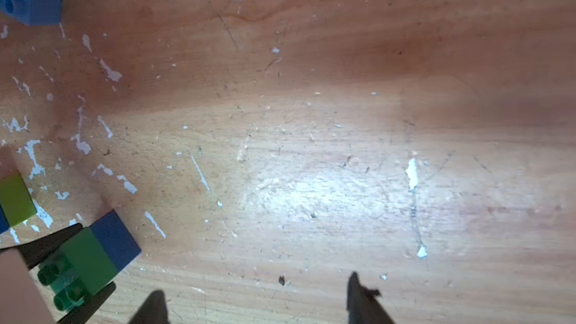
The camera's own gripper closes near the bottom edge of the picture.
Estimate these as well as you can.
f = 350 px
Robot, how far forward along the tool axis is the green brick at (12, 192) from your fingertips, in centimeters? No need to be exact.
15 centimeters.
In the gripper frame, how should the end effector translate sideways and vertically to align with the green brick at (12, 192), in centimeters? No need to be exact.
It's 19 centimeters left and 9 centimeters down in the gripper's frame.
